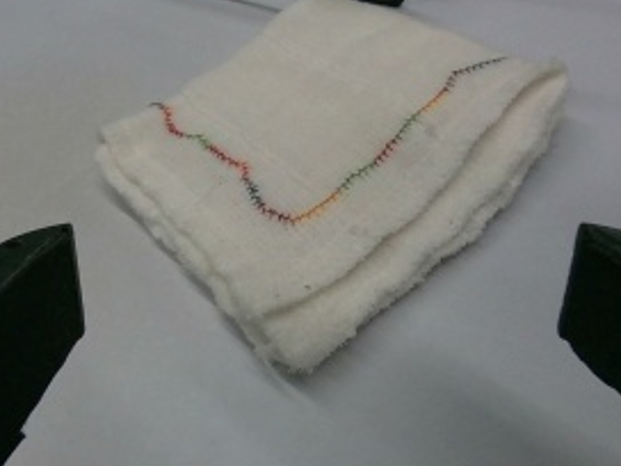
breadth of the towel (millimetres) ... 145
